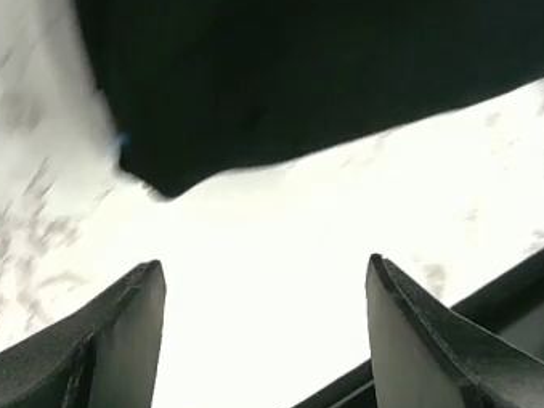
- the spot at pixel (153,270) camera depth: 5.4 inches
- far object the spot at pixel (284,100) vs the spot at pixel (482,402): the spot at pixel (284,100)
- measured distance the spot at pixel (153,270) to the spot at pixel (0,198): 3.1 inches
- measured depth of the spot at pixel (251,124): 8.4 inches
